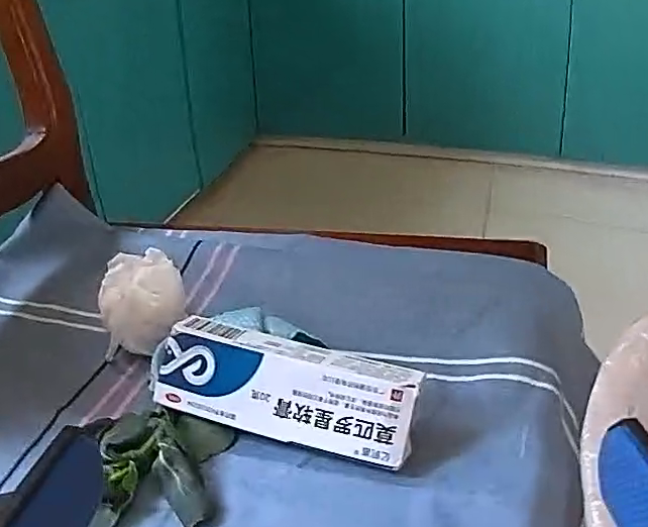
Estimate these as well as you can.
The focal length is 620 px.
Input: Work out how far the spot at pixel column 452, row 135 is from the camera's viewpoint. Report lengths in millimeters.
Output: 1594
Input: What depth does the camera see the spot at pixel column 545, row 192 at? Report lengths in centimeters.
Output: 146.8
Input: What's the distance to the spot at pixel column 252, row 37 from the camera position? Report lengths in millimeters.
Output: 1601
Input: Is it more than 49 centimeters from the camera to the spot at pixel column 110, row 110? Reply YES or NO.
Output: YES
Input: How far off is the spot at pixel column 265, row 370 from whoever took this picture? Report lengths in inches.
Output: 11.8
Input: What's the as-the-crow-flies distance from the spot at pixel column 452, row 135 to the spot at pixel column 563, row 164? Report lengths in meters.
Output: 0.307
